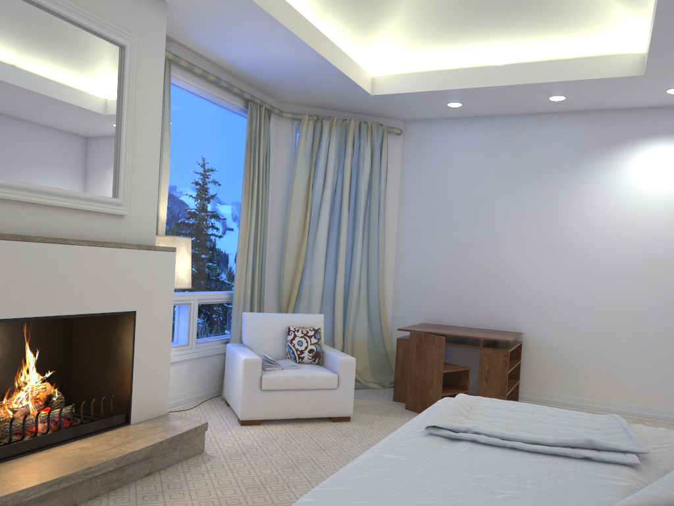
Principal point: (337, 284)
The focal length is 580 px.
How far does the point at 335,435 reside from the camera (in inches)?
147

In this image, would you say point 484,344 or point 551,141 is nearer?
point 484,344

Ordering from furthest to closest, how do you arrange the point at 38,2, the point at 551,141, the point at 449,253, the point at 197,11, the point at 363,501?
the point at 449,253 → the point at 551,141 → the point at 197,11 → the point at 38,2 → the point at 363,501

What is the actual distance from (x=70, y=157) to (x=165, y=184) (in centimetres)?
104

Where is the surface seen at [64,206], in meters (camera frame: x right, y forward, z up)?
(-1.28, 2.73, 0.36)

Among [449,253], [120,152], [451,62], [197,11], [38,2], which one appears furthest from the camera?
[449,253]

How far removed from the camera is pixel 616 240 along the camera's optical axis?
479 centimetres

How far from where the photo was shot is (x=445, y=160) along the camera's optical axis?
5384 mm

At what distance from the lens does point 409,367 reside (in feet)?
14.9

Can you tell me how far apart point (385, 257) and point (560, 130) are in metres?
1.89

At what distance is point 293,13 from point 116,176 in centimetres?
151

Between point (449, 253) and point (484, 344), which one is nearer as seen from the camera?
point (484, 344)

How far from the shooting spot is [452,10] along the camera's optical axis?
4.22m

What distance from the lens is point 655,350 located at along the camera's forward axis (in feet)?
15.3

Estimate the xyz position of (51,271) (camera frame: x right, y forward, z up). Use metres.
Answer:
(-1.28, 2.60, 0.06)

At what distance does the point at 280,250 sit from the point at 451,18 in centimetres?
234

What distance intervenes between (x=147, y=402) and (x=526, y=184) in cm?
362

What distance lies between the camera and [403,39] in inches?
179

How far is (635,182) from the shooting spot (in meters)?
4.73

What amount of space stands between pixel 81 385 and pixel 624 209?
167 inches

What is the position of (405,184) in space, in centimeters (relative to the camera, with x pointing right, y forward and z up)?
(65, 555, 95)

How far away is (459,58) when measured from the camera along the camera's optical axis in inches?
179

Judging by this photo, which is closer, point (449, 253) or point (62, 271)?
point (62, 271)
